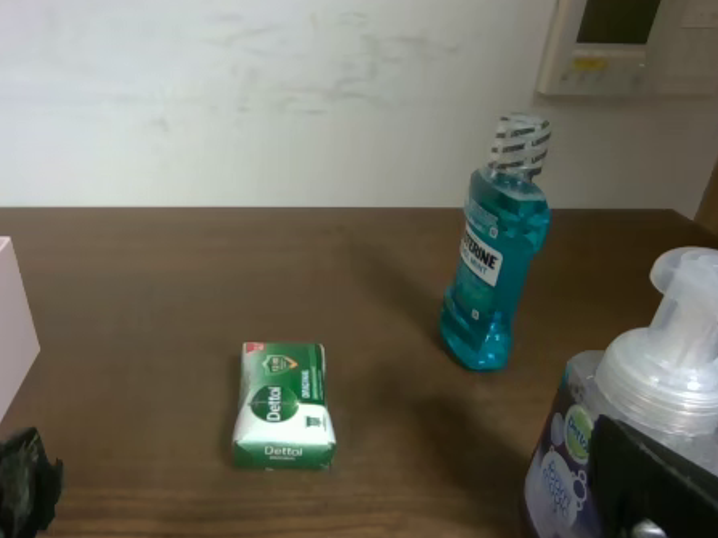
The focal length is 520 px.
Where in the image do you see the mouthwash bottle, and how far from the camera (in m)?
[492, 252], 0.356 m

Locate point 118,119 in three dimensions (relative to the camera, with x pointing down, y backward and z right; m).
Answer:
(-0.164, -0.542, -0.264)

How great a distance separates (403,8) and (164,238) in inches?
13.55

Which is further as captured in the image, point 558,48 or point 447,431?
point 558,48

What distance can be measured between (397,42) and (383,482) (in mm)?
447

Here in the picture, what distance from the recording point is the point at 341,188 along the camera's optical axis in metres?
0.630

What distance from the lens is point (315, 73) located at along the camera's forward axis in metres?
0.558

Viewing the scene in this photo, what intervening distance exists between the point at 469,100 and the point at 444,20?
9.3 cm

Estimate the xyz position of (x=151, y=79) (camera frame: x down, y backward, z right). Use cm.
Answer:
(-20.2, -53.0, -22.0)

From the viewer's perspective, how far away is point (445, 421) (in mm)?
344

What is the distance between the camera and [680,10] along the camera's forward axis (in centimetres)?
58.9

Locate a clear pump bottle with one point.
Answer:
(662,411)

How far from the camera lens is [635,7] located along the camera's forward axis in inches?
22.77

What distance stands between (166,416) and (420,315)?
0.222m

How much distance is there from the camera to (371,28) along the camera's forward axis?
547 millimetres

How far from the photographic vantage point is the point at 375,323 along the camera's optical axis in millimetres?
430

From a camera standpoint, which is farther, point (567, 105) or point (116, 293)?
point (567, 105)

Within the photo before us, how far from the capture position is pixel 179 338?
38.5 cm

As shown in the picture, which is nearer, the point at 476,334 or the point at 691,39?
the point at 476,334
